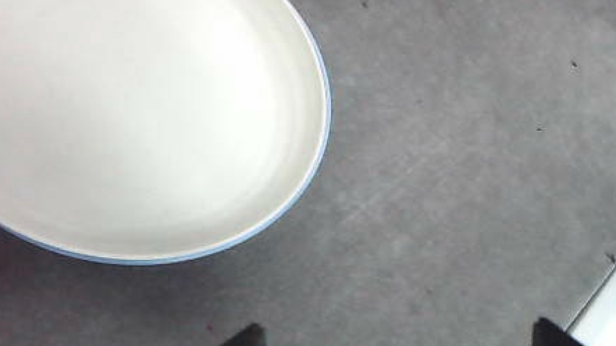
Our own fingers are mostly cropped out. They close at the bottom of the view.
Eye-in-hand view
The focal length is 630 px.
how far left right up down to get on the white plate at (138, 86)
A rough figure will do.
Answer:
left: 136 millimeters, up: 6 millimeters
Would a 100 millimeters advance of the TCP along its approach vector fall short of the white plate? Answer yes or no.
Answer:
yes
